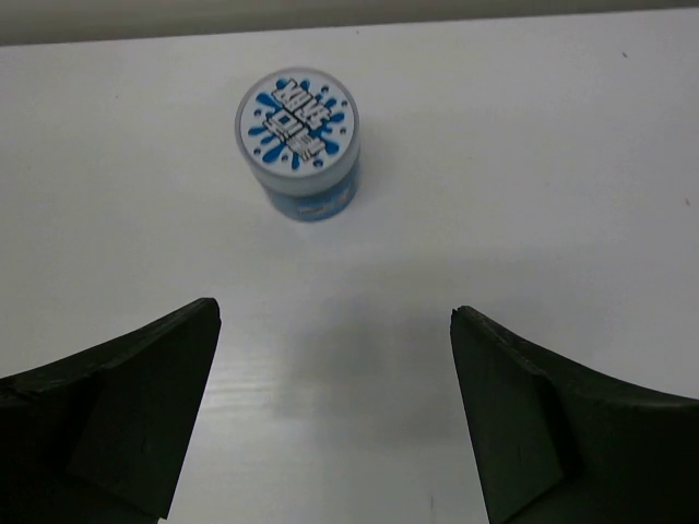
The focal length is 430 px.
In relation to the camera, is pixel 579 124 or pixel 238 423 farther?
pixel 579 124

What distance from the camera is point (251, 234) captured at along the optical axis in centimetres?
28.2

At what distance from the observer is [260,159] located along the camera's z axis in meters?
0.21

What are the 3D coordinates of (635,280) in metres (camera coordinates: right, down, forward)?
(0.182, 0.009, 0.271)

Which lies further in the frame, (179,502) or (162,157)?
(162,157)

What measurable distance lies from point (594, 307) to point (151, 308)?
0.28m

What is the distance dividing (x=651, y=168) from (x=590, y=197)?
0.05m

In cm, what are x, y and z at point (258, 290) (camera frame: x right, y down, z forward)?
(-5.8, 1.6, 27.4)

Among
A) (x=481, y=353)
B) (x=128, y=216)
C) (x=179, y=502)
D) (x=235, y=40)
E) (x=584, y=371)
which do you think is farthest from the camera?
(x=235, y=40)

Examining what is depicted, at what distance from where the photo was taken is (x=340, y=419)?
25.8 cm

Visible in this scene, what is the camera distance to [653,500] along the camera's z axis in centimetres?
5.5

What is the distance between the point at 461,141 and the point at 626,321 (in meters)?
0.16

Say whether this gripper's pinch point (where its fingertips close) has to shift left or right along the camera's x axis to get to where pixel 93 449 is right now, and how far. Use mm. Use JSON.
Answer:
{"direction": "left", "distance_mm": 42}

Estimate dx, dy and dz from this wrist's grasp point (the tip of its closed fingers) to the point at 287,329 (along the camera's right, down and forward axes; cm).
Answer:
(-3.3, 2.3, 12.0)

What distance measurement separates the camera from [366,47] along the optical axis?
30.7 centimetres

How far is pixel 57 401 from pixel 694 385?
0.32 metres

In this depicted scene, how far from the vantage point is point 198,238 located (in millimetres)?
282

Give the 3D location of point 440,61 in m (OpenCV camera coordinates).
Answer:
(0.065, -0.146, 0.305)

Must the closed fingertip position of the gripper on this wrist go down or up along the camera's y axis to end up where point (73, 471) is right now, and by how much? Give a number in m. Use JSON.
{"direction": "down", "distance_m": 0.019}

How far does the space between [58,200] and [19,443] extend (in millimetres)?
281

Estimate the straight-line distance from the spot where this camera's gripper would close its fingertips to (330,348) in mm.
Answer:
122

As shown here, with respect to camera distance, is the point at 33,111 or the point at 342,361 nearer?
the point at 342,361

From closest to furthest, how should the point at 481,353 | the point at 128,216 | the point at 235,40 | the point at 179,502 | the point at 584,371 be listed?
the point at 584,371
the point at 481,353
the point at 179,502
the point at 128,216
the point at 235,40

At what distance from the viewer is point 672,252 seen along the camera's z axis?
274 mm

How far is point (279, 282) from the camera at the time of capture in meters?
0.28

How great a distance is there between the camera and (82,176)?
0.958 ft

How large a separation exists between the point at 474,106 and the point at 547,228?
98 mm
